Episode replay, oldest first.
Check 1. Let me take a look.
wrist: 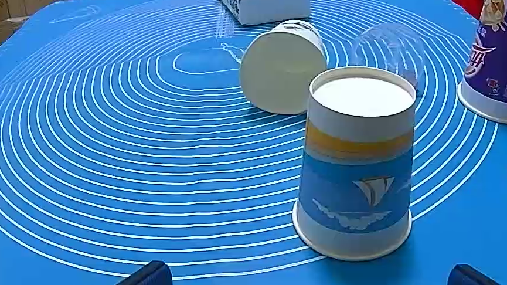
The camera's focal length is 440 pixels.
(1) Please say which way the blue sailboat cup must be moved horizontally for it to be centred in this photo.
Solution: left
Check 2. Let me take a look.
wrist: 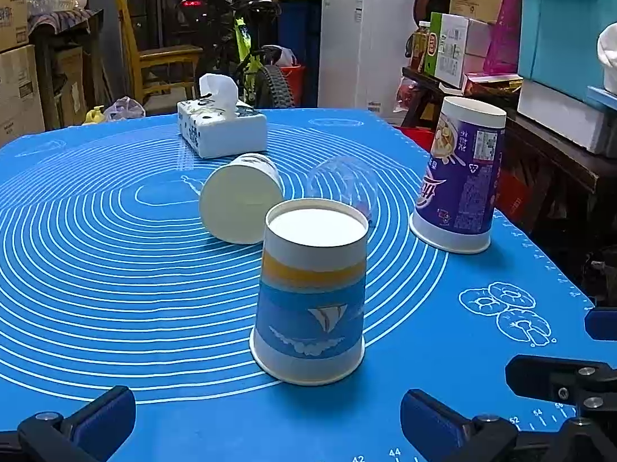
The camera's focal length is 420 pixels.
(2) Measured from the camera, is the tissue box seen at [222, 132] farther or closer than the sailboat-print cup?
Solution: farther
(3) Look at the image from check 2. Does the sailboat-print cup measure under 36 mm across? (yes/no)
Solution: no
